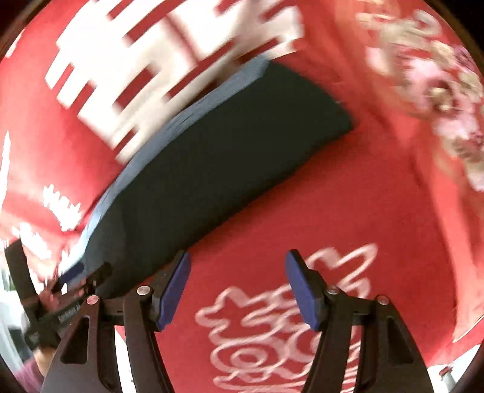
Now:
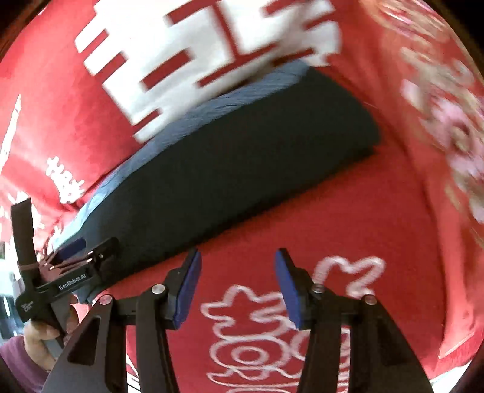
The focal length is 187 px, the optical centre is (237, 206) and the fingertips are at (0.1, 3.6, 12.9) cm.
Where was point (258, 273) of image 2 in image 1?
[249, 274]
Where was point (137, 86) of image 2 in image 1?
[111, 109]
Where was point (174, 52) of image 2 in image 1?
[138, 70]
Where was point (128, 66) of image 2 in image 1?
[97, 93]
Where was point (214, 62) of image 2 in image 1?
[178, 72]
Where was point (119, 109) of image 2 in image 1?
[97, 135]
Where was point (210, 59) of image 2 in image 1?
[173, 69]
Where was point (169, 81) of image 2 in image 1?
[140, 98]
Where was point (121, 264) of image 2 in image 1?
[120, 281]
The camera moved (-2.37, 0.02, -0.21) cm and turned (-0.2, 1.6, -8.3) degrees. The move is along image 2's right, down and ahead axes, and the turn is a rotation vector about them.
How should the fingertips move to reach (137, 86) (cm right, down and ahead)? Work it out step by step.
Match in image 1: (111, 109)
Lens distortion: too large to triangulate
Depth ≈ 18.1 cm
Right of the camera ≈ -13.1 cm
Down from the camera ≈ -15.7 cm
From the fingertips = (right, down, depth) − fingertips = (-13.1, -15.7, 18.1) − (0.1, 3.6, 12.9) = (-13.2, -19.3, 5.2) cm
Is that point where the fingertips would close? no
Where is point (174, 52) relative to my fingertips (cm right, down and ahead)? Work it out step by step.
Match in image 1: (138, 70)
Lens distortion: too large to triangulate
Depth ≈ 15.8 cm
Right of the camera ≈ -7.6 cm
Down from the camera ≈ -18.5 cm
From the fingertips = (right, down, depth) − fingertips = (-7.6, -18.5, 15.8) − (0.1, 3.6, 12.9) = (-7.7, -22.1, 2.9) cm
Is that point where the fingertips would close? no
